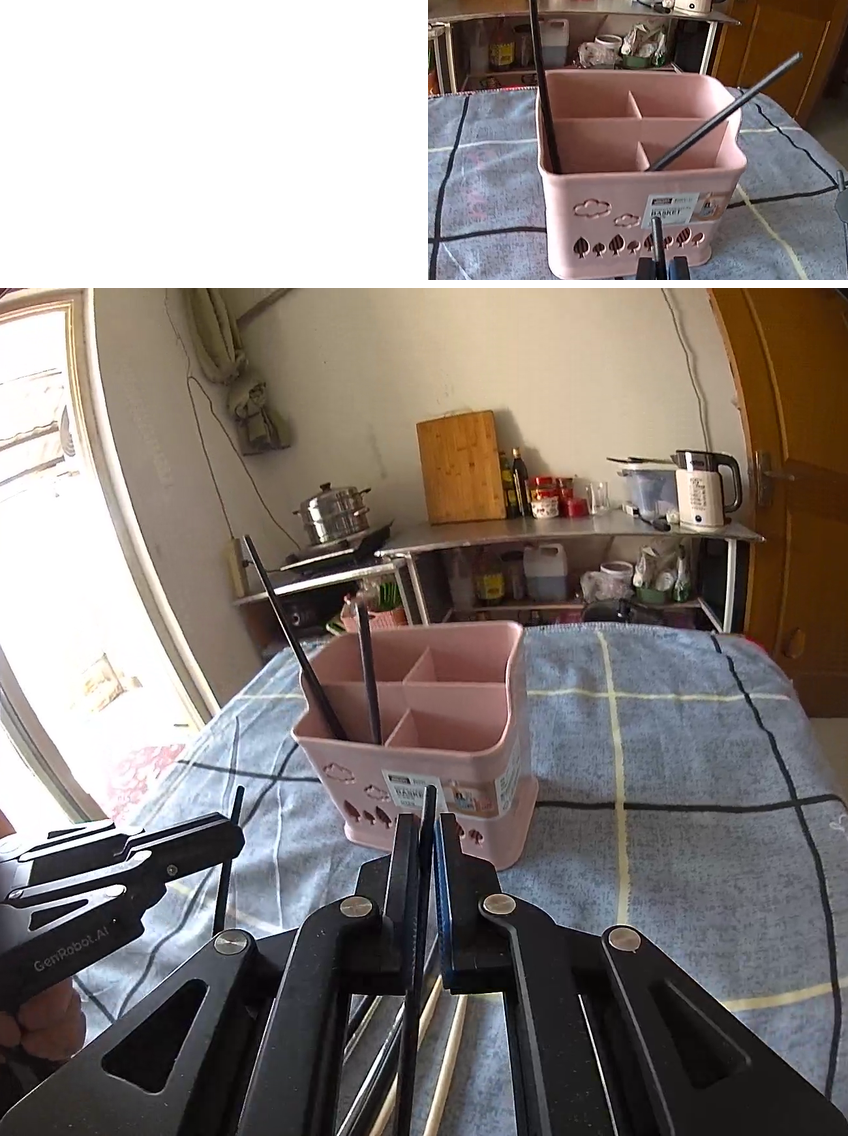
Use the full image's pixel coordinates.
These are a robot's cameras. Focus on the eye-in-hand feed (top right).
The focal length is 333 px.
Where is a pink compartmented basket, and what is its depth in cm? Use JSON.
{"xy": [638, 188], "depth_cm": 21.6}
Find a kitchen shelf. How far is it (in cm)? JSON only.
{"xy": [579, 8], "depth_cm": 103.2}
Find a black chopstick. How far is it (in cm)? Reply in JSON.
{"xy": [658, 239], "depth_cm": 13.8}
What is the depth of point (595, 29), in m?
1.460
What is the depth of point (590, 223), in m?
0.228
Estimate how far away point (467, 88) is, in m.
1.197
